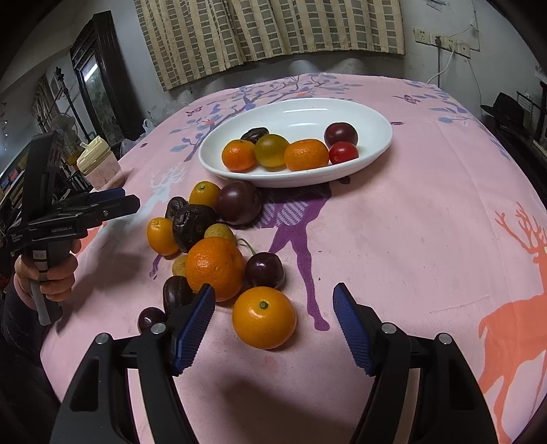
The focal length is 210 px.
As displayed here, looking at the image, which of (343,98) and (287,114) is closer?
(287,114)

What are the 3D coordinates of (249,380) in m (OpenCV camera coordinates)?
(-0.016, 0.092, 0.107)

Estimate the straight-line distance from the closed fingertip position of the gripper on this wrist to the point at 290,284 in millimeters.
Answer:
21

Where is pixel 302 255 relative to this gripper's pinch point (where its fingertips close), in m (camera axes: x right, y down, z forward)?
(0.020, -0.019, 0.032)

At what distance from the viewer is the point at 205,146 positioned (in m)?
0.265

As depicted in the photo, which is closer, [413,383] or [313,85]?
[413,383]

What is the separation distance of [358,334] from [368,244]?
0.091m

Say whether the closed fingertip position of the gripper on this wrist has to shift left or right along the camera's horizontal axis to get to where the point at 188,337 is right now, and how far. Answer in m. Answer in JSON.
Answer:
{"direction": "left", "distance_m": 0.036}

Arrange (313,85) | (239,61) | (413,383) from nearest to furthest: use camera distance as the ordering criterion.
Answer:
(413,383), (313,85), (239,61)

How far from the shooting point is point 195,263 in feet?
0.418

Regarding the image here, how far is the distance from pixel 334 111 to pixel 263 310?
328mm

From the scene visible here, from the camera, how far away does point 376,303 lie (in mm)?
121

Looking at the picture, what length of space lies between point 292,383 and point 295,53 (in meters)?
1.219

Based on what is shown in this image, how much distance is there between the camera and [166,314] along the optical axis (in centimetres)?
12.2

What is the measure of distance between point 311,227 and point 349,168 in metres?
0.062

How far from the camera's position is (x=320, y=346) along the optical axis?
0.371 ft

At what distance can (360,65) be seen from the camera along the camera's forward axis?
74.3cm

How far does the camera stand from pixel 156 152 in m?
0.403

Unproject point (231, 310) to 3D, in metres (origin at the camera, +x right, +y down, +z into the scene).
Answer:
(-0.031, 0.056, 0.142)

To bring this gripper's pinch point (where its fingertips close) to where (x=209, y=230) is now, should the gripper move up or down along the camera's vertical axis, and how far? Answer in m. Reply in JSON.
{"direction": "up", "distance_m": 0.039}

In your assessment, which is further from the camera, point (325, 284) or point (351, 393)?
point (325, 284)

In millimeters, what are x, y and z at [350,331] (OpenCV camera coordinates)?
(35, 45, 85)

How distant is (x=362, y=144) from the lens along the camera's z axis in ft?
0.764

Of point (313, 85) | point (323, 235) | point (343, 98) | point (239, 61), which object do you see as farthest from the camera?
point (239, 61)

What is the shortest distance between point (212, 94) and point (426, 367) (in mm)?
885

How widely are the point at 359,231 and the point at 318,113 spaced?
0.251 metres

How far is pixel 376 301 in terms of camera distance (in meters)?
0.122
